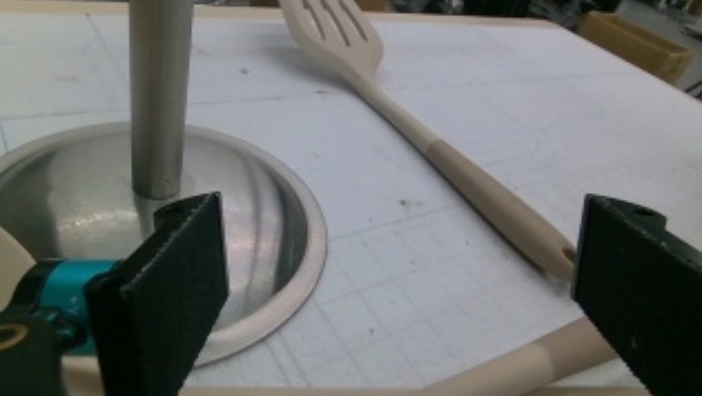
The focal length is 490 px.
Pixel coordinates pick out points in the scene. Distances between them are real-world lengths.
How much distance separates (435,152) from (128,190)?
0.17 meters

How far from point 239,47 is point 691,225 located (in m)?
0.34

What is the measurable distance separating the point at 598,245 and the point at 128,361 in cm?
8.5

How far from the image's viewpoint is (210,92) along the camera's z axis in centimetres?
30.2

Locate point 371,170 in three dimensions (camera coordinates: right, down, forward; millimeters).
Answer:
(12, -16, 279)

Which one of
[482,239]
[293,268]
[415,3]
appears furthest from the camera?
[415,3]

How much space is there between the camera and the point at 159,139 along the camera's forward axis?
0.577ft

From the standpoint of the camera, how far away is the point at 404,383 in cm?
17.7

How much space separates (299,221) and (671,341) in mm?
171

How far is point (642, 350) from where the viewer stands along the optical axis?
81mm

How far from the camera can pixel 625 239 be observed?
86 millimetres

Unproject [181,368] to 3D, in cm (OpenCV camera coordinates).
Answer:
(-2.8, 2.8, 7.9)

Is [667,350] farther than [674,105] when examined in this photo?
No

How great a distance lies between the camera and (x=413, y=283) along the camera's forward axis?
217 mm

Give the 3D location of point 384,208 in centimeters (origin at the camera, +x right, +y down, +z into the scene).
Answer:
(1.8, 0.5, 25.5)

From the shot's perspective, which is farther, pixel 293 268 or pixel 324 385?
pixel 293 268

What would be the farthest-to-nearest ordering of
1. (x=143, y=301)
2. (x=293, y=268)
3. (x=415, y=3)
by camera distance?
(x=415, y=3), (x=293, y=268), (x=143, y=301)

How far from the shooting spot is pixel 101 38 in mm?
320

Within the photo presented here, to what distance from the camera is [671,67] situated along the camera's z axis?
2.03m

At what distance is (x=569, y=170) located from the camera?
13.40 inches

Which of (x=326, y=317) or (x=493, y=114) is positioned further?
(x=493, y=114)

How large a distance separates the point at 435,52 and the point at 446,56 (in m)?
0.01

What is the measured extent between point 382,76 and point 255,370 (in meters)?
0.27
